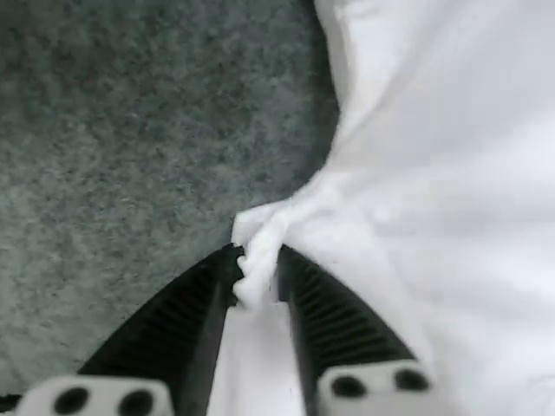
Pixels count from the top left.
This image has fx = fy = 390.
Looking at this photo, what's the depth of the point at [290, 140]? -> That's 12 cm.
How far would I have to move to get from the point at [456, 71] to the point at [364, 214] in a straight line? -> About 5 cm apart.
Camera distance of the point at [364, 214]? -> The depth is 13 cm.
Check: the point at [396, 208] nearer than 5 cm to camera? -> No
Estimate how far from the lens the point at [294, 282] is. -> I'd say 11 cm.
